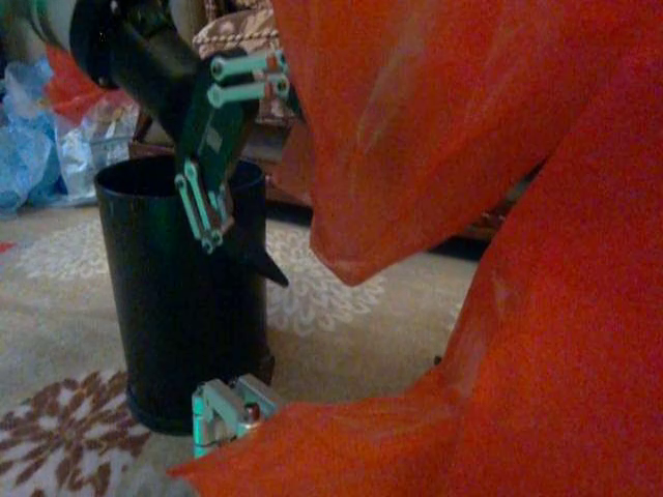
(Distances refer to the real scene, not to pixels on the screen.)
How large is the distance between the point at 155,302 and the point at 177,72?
0.854ft

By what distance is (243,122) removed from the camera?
0.230 metres

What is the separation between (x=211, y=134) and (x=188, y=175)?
33 mm

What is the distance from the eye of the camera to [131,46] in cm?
23.8

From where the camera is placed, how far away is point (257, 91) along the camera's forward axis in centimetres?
21.4

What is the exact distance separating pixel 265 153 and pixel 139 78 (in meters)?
0.759

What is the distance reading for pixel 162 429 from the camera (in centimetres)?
47.1

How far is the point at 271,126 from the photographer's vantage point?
0.918 meters

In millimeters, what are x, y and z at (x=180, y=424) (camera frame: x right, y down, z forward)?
(-216, 177, 471)

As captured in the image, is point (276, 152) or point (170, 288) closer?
point (170, 288)

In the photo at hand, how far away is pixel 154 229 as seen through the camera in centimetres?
39.3

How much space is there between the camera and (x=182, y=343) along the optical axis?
1.450ft

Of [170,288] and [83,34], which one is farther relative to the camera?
[170,288]

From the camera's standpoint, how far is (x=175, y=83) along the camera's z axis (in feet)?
0.778

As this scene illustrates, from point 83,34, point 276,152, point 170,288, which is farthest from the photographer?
point 276,152

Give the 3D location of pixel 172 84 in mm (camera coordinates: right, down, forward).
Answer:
(-115, -91, 237)

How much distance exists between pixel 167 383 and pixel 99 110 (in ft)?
3.290

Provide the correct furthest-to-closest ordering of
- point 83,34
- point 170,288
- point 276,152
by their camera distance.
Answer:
point 276,152 → point 170,288 → point 83,34

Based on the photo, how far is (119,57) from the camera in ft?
0.791

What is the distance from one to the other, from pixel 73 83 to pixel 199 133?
122.4 centimetres

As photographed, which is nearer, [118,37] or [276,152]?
[118,37]

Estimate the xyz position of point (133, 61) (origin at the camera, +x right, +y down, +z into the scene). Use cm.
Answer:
(-14.5, -10.5, 24.0)

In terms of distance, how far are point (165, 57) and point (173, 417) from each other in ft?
1.239
